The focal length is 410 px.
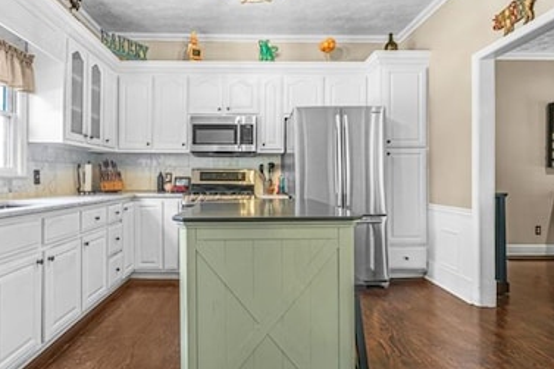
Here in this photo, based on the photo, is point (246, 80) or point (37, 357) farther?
point (246, 80)

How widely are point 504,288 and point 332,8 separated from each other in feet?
10.3

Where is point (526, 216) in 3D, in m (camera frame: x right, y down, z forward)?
(3.27, 0.42, 5.61)

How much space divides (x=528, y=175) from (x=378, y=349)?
165 inches

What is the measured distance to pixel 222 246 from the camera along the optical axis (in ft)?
5.31

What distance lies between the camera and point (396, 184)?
426 centimetres

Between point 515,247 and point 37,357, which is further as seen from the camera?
point 515,247

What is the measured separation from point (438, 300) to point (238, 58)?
11.1ft

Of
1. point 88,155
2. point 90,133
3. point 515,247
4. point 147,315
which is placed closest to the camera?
point 147,315

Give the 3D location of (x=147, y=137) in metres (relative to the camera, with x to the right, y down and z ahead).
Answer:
(-1.48, -0.54, 4.54)

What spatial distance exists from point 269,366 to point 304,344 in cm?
17

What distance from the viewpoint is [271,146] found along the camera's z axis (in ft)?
15.2

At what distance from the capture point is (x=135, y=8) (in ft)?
13.1

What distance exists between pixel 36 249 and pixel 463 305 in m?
3.24

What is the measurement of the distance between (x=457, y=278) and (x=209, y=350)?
286cm

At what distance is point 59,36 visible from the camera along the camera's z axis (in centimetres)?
309

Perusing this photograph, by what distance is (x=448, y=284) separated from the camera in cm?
391

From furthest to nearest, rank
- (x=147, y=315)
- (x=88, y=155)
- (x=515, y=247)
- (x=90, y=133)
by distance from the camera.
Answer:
1. (x=515, y=247)
2. (x=88, y=155)
3. (x=90, y=133)
4. (x=147, y=315)

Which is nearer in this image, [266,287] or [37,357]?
[266,287]

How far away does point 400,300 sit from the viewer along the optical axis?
361 cm

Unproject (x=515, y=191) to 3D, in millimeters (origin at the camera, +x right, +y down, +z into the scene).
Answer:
(3121, 91, 5602)

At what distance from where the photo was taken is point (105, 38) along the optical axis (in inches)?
164

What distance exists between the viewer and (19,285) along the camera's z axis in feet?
6.77
